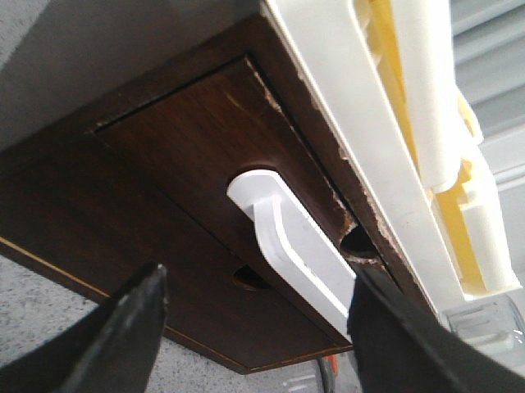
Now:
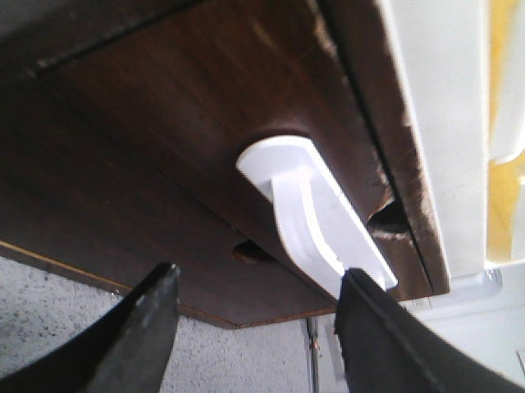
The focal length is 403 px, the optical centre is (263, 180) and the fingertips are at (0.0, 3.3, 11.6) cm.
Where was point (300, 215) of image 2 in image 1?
[272, 226]
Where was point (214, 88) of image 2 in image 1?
[206, 137]
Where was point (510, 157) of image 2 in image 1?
[444, 187]
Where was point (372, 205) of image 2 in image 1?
[339, 230]
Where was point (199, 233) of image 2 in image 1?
[205, 258]
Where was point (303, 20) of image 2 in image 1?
[257, 91]
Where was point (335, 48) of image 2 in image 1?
[280, 107]
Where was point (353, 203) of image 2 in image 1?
[322, 226]
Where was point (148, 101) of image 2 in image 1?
[164, 147]
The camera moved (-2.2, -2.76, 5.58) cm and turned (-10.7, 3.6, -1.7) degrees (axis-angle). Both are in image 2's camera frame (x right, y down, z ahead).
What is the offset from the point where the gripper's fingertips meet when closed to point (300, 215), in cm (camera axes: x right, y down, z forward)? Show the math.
Match in image 1: (272, 226)
Lens distortion: small
Without the rotation = (272, 226) rotated by (10.7, -3.6, 1.7) degrees = (246, 150)
Shift in y = 150 - 215 = -65 px
Pixels from centre = 150 - 180 = -30 px
Depth = (focal length · move down - pixels from centre · move ahead) / shift = (403 · (-2.76) - (-30) · 5.58) / (-65) = (-1112.28 - (-167.4)) / (-65) = -944.88 / (-65) = 14.5 cm
Right of the camera = (x - centre x) · depth / focal length = (300 - 263) · 14.5 / 403 = 1.3 cm
Down from the camera = (y - centre y) · depth / focal length = (215 - 180) · 14.5 / 403 = 1.3 cm
From the fingertips = (right, down, depth) - fingertips = (1.3, 1.3, 14.5) - (0.0, 3.3, 11.6) = (1.3, -2.0, 2.9) cm
Between the fingers? no
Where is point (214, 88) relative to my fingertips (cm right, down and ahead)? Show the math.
Match in image 1: (206, 137)
Lens distortion: small
Without the rotation = (206, 137) rotated by (10.7, -3.6, 1.7) degrees = (180, 55)
Shift in x = 180 - 214 = -34 px
Pixels from centre = 180 - 263 = -83 px
Depth = (focal length · move right - pixels from centre · move ahead) / shift = (403 · (-2.2) - (-83) · 5.58) / (-34) = (-886.6 - (-463.14)) / (-34) = -423.46 / (-34) = 12.5 cm
Right of the camera = (x - centre x) · depth / focal length = (214 - 263) · 12.5 / 403 = -1.5 cm
Down from the camera = (y - centre y) · depth / focal length = (88 - 180) · 12.5 / 403 = -2.9 cm
From the fingertips = (right, down, depth) - fingertips = (-1.5, -2.9, 12.5) - (0.0, 3.3, 11.6) = (-1.5, -6.2, 0.9) cm
Between the fingers? no
